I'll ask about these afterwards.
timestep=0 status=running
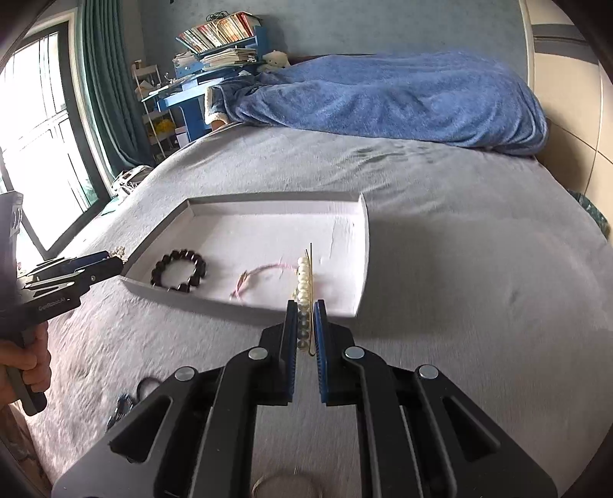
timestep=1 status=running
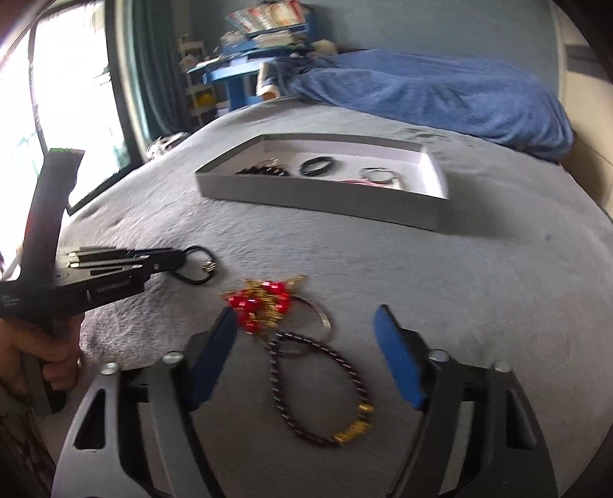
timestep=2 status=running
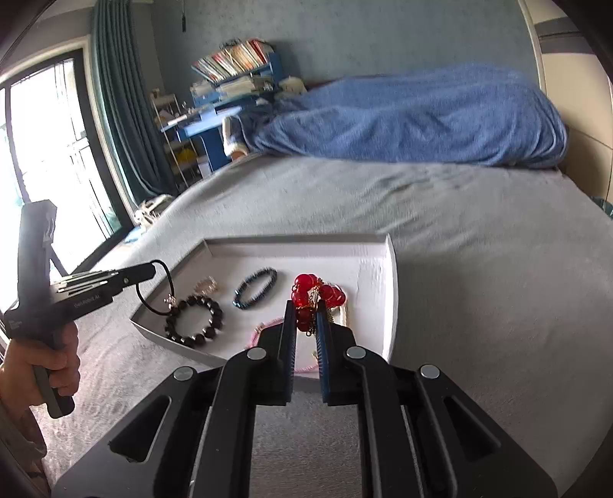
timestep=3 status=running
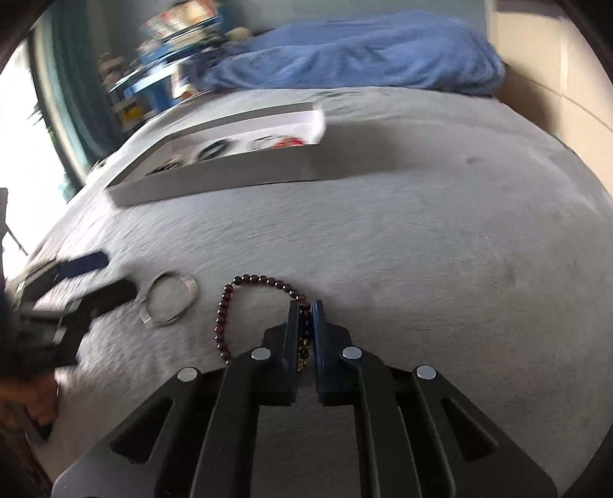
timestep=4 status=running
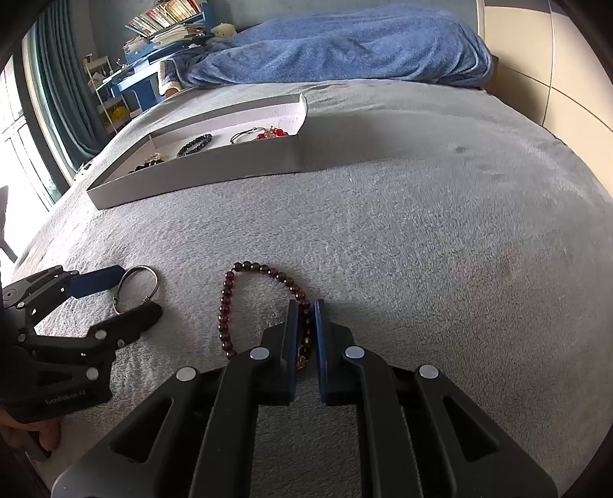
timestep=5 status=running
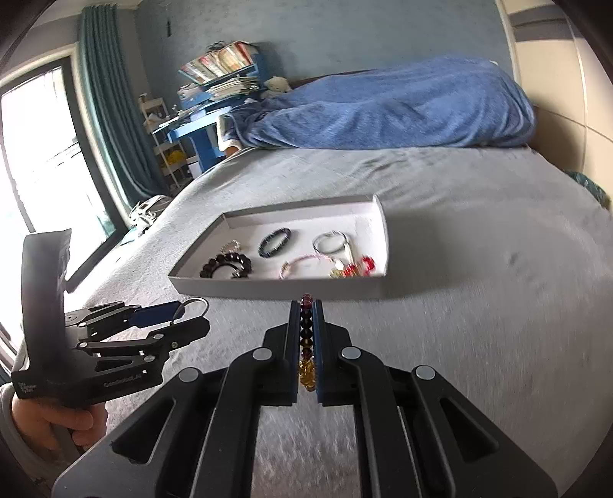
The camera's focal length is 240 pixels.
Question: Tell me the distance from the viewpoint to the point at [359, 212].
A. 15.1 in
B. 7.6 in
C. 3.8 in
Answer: A

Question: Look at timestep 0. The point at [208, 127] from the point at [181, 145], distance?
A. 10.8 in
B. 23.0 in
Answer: A

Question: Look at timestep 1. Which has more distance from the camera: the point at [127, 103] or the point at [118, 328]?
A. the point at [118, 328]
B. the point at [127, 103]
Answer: B

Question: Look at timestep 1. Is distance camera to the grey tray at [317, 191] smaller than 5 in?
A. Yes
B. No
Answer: B

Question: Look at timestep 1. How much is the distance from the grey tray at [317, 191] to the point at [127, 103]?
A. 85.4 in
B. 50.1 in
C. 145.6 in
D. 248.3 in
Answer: A

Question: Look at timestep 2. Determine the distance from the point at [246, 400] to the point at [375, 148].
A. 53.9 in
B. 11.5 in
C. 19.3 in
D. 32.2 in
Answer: D

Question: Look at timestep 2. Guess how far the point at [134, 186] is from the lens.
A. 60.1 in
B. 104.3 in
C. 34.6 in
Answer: A

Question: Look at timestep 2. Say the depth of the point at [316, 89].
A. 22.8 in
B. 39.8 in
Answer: B

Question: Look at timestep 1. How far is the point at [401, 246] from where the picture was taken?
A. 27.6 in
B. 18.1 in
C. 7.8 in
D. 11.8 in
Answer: C

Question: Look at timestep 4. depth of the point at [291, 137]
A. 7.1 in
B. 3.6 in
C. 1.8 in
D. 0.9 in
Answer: A

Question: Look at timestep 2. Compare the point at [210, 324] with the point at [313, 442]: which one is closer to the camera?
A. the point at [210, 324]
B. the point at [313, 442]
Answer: B

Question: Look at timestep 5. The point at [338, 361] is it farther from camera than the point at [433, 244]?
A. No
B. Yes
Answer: A

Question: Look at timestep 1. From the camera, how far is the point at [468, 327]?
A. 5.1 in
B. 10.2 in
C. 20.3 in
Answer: A

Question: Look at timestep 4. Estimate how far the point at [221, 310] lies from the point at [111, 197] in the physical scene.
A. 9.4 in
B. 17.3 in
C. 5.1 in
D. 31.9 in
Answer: A

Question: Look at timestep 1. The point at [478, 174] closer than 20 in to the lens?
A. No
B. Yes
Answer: B

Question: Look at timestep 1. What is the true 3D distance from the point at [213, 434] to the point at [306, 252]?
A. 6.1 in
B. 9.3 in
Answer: A

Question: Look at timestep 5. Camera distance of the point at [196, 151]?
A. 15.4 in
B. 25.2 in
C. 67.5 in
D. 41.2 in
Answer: C

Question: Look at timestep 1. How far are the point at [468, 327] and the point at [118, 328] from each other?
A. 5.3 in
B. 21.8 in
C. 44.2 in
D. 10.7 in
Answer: D

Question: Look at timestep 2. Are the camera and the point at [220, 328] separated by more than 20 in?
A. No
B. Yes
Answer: A

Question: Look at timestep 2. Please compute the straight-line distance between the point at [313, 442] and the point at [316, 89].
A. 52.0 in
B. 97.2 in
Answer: A

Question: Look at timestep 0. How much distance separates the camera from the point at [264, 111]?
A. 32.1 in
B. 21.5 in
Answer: A

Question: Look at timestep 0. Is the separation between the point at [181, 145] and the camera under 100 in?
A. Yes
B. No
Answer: A

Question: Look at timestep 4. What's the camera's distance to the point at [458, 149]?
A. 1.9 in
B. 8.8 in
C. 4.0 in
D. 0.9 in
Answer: B

